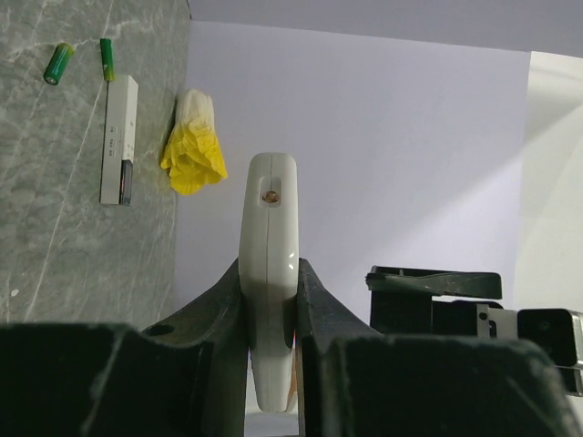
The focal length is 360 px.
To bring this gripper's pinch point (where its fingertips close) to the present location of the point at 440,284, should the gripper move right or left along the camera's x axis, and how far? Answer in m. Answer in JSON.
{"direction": "right", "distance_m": 0.118}

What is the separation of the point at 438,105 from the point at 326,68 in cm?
30.2

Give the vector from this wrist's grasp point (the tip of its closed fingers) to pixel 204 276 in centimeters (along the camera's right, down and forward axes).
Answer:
(-19.0, 10.9, 66.3)

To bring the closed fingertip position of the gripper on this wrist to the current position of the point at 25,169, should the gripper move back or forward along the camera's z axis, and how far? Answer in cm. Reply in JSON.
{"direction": "forward", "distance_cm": 12.3}

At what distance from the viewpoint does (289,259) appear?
3.95 inches

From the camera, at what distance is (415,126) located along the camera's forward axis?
89.7 centimetres

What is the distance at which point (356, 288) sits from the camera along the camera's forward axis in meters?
0.86

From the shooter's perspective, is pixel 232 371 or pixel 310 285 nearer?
pixel 232 371

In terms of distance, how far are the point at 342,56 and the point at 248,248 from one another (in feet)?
2.96

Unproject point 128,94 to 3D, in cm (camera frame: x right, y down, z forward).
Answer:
(-18.8, -14.8, 41.3)

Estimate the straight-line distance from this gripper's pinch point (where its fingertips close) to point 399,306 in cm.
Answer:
16.6

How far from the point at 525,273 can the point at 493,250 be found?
14.7 centimetres

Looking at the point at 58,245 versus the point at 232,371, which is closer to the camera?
the point at 232,371

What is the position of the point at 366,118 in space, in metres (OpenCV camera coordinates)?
(0.189, -0.253, 0.883)

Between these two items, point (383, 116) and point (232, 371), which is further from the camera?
point (383, 116)

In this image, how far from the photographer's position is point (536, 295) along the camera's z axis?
97.1cm

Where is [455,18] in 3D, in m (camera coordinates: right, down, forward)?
(0.386, -0.471, 0.821)

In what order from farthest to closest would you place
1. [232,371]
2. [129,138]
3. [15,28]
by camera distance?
[129,138], [15,28], [232,371]

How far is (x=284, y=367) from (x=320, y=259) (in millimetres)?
717

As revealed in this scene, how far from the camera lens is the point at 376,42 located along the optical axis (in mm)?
898

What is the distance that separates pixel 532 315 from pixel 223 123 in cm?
72.9

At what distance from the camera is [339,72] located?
2.896ft

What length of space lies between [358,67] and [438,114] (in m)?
0.24

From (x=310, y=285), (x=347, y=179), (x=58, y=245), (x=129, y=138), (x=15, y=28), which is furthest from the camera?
(x=347, y=179)

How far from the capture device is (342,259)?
2.818 feet

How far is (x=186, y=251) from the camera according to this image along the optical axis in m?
0.81

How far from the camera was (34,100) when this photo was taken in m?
0.28
